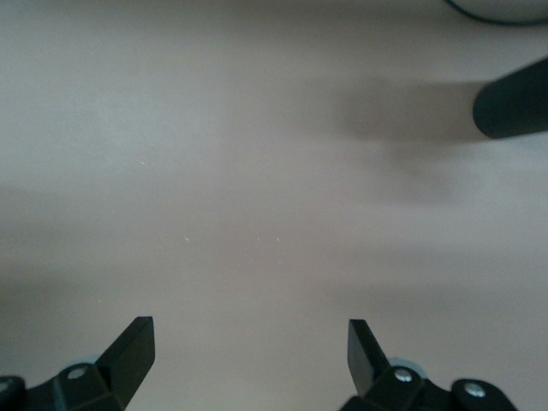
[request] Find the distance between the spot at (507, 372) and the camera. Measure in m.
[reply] 0.570
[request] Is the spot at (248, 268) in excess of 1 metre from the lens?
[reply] No
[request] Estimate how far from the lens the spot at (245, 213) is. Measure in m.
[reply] 0.546
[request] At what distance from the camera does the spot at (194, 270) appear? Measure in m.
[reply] 0.556
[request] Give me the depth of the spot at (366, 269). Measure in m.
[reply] 0.554
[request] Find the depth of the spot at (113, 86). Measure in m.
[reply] 0.526
